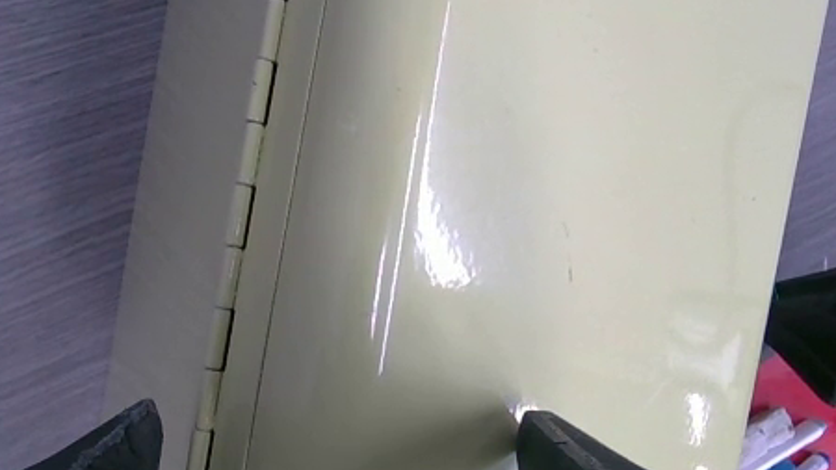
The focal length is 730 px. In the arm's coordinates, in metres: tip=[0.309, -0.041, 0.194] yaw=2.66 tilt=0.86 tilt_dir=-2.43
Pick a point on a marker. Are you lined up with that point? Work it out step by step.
Marker: at (816, 463)
Going straight down, the gripper lands at: (345, 416)
Gap right in the picture ≈ 0.394 m
Gap up in the picture ≈ -0.098 m
Picture right, in the arm's axes = (cos(yaw), sin(yaw)) = (cos(2.66), sin(2.66)) = (-0.886, 0.463)
Picture up, in the arm's axes = (-sin(yaw), cos(yaw)) = (-0.463, -0.886)
Move = gap right × picture right + gap up × picture up = 0.394 × (-0.886, 0.463) + (-0.098) × (-0.463, -0.886) = (-0.304, 0.269) m
Goal = tip + move = (0.309, -0.041) + (-0.304, 0.269) = (0.005, 0.228) m
Distance to move = √((-0.304)² + 0.269²) = 0.406 m
Lined up (within 0.02 m)? 0.406 ≥ 0.02, so no
